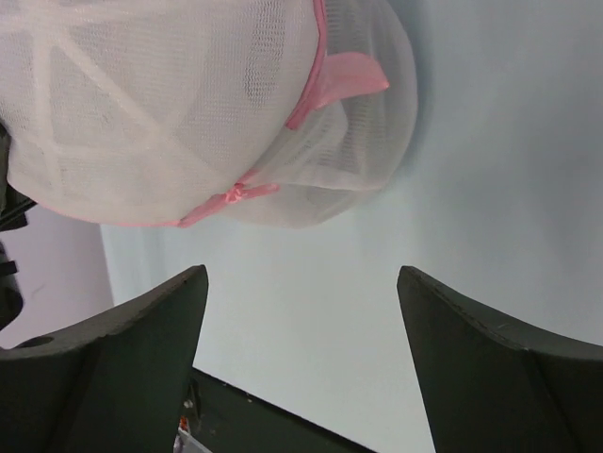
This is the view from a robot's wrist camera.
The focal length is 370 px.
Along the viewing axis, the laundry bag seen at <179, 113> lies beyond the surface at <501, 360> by 61 mm.
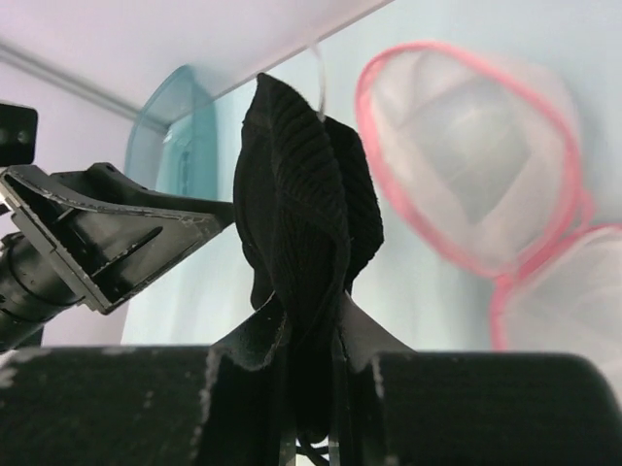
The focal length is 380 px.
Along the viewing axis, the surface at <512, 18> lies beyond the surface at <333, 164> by 269 mm.
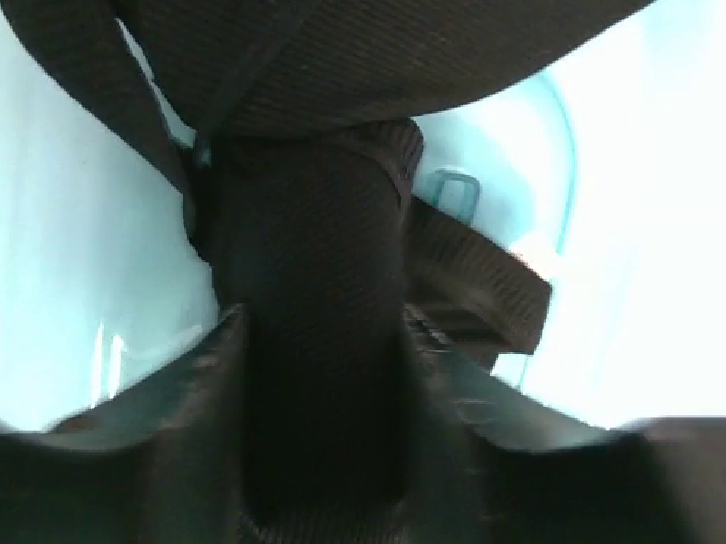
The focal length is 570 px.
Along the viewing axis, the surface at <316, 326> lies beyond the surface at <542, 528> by 63 mm.
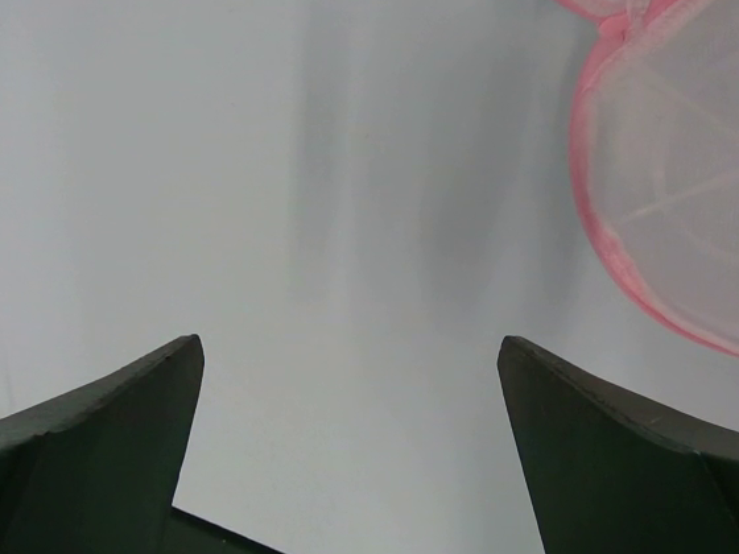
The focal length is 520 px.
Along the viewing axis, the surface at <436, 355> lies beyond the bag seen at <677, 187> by 57 mm.
